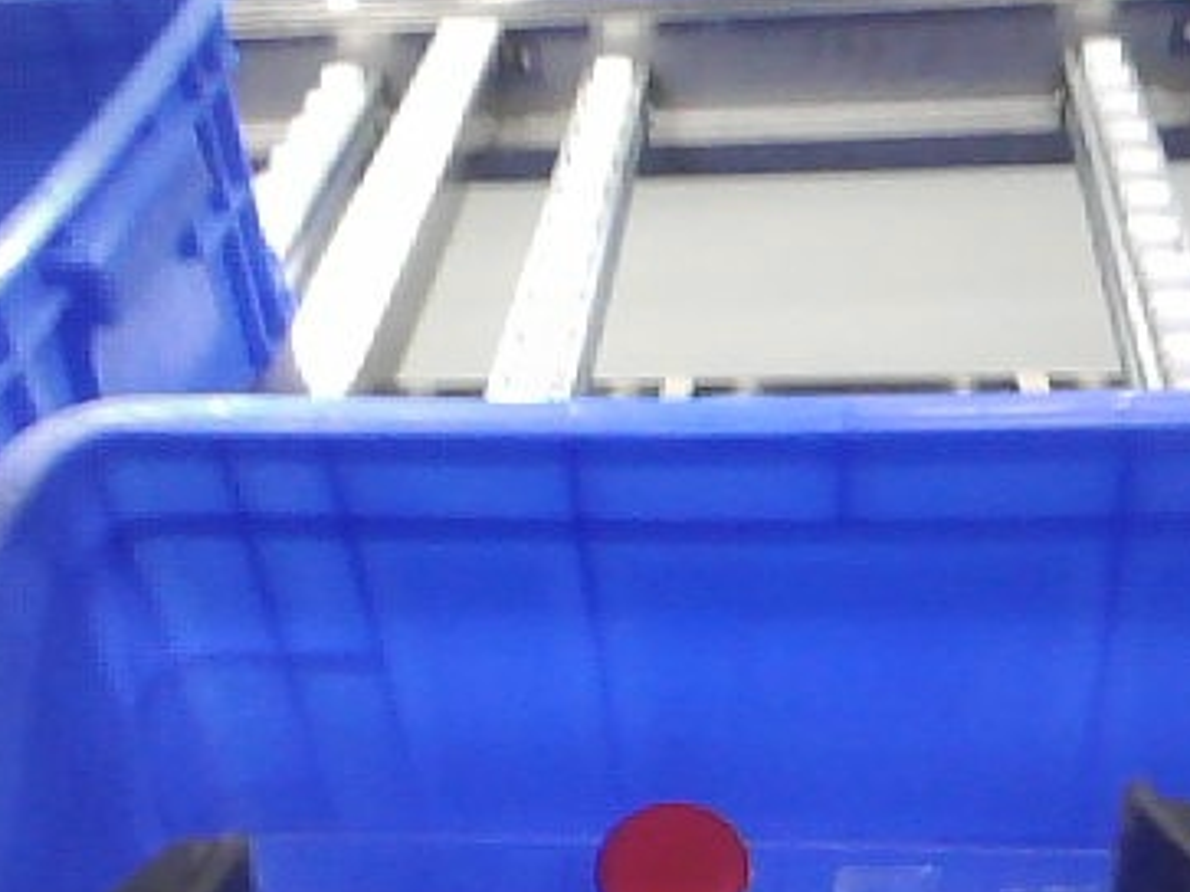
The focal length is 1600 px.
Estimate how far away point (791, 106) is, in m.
1.013
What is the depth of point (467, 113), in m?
0.919
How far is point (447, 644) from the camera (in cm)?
45.2
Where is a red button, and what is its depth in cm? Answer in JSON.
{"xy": [670, 870], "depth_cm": 39.6}
